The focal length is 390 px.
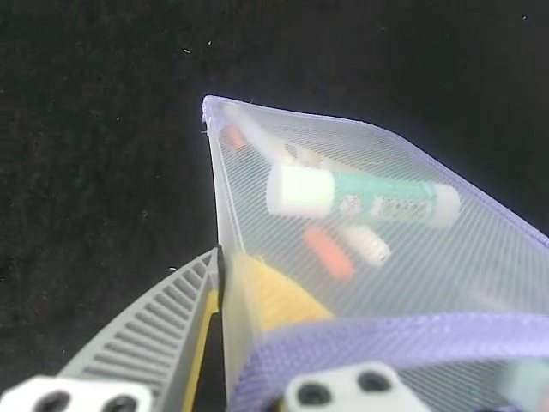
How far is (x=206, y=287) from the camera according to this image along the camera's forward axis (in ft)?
0.394

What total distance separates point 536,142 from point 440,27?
119mm

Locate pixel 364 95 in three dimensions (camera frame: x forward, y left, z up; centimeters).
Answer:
(27.3, -7.0, 7.4)

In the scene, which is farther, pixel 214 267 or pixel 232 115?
pixel 232 115

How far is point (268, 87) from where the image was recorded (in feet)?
0.856

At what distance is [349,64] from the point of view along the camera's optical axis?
268 mm

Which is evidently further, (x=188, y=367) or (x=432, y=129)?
(x=432, y=129)

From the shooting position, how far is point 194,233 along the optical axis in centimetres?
26.8

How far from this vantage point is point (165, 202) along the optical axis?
26.1 centimetres

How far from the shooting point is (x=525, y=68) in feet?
0.953

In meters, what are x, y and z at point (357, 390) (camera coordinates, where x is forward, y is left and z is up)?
(0.074, -0.017, -0.036)

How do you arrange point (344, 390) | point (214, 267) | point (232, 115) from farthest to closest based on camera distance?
point (232, 115)
point (214, 267)
point (344, 390)

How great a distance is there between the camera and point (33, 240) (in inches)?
9.87

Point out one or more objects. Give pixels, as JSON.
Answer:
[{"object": "mesh pouch", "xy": [403, 258]}]

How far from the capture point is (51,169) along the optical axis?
0.806ft

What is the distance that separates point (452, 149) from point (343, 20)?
12.3 cm

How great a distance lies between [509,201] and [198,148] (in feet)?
0.796

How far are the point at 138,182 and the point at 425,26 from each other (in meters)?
0.223
